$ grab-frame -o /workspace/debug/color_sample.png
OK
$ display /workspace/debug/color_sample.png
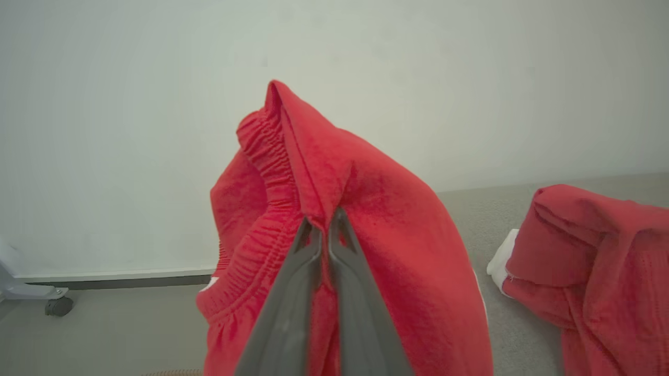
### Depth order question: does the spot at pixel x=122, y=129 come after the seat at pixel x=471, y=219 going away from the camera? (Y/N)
Y.

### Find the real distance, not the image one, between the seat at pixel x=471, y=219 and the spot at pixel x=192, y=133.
Roughly 586 millimetres.

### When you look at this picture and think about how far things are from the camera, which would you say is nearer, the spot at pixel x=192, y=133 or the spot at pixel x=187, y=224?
The spot at pixel x=192, y=133.

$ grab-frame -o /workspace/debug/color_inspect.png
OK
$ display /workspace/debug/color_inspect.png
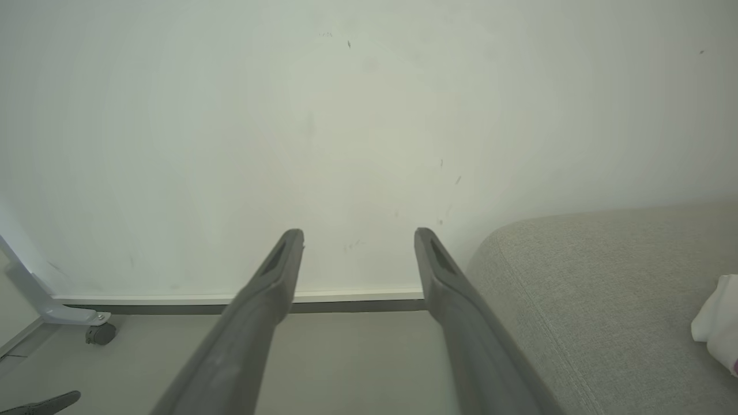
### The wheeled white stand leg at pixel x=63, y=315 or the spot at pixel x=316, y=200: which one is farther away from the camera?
The wheeled white stand leg at pixel x=63, y=315.

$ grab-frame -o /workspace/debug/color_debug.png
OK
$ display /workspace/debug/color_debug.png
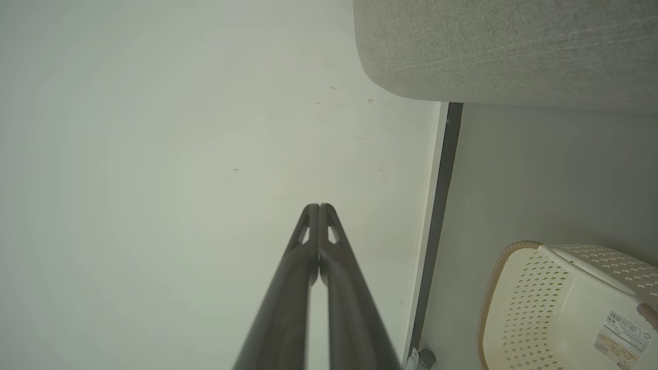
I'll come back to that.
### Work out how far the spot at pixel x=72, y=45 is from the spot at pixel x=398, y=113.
Roughly 700 millimetres.

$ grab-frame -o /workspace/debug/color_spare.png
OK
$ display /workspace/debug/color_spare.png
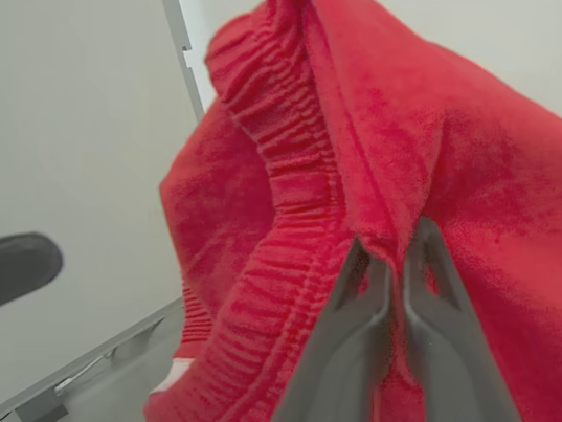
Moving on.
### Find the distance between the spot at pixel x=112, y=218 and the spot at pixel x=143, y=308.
Roughly 174 millimetres.

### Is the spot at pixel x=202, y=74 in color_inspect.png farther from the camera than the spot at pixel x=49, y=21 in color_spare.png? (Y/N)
N.

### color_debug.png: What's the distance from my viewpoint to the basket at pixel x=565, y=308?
Roughly 429 millimetres.

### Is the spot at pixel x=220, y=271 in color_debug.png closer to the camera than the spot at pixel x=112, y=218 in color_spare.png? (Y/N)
Y.

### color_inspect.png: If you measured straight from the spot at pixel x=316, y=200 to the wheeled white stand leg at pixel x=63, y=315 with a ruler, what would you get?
Roughly 776 millimetres.

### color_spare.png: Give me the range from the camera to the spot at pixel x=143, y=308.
Roughly 961 millimetres.

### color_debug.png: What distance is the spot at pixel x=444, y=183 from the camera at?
Roughly 716 millimetres.

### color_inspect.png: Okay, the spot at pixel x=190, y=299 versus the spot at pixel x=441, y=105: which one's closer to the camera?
The spot at pixel x=441, y=105.

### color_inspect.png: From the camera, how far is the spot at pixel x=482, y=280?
Roughly 399 millimetres.

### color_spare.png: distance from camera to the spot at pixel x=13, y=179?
Roughly 805 millimetres.

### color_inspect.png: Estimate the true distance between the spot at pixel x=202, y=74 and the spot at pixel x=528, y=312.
Roughly 603 millimetres.

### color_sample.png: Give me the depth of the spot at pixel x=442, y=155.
Roughly 596 millimetres.

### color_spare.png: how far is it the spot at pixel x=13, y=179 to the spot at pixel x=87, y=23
Roughly 242 millimetres.

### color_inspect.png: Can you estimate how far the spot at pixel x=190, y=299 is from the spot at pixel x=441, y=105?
Roughly 774 millimetres.

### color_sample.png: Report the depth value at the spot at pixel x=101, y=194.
Roughly 644 millimetres.

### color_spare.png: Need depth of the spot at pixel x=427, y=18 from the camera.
Roughly 629 millimetres.

